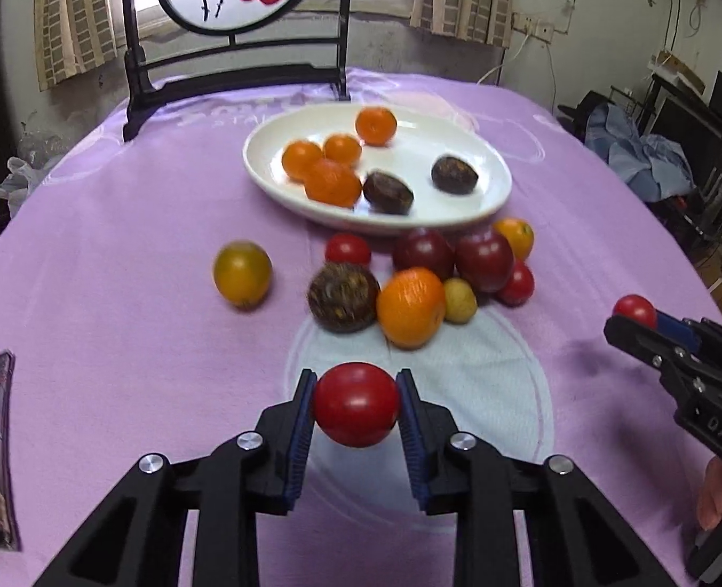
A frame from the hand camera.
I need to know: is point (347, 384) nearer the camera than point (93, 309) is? Yes.
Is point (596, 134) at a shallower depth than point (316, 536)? No.
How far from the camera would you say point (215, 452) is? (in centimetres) About 6.9 centimetres.
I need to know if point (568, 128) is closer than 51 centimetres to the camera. No.
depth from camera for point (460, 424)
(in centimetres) About 16.3 centimetres.
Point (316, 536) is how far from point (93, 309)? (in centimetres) About 21.5 centimetres.
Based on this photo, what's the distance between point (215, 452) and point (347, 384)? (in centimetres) About 4.7 centimetres.
